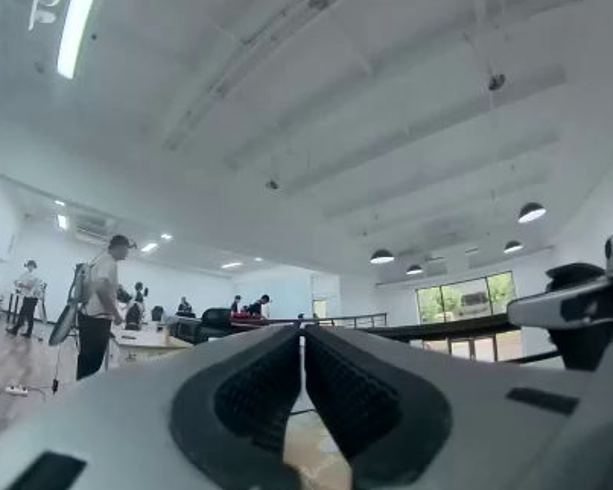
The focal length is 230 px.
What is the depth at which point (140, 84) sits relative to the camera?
189.0 centimetres

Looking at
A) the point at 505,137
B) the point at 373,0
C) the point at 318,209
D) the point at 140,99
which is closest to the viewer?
the point at 373,0

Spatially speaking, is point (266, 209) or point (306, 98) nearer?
point (306, 98)

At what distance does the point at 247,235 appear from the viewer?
404.6cm

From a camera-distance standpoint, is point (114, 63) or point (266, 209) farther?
point (266, 209)

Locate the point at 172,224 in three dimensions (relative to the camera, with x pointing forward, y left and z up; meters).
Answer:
(3.033, 1.947, 0.255)

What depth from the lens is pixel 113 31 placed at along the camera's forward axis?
1202 mm

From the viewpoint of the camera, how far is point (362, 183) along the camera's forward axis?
4.489 m

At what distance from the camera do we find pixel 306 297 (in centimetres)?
566.1

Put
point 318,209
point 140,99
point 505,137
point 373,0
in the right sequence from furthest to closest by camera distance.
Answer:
1. point 318,209
2. point 505,137
3. point 140,99
4. point 373,0

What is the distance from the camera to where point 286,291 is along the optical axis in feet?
19.273

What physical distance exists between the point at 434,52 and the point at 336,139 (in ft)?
6.100

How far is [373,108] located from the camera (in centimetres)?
276.5

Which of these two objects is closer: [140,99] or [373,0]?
[373,0]

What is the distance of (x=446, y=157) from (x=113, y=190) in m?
5.388

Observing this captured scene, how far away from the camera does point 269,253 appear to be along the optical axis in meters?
4.362

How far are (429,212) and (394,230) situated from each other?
3.386ft

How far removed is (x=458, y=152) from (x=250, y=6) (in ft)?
13.089

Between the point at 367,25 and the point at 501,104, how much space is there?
240.9cm

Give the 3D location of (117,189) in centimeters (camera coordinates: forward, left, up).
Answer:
(243.0, 249.6, 65.4)

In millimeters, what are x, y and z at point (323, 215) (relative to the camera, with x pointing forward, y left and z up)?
(5622, -418, 729)

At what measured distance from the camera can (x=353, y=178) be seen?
4.357m

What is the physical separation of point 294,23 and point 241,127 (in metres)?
1.680
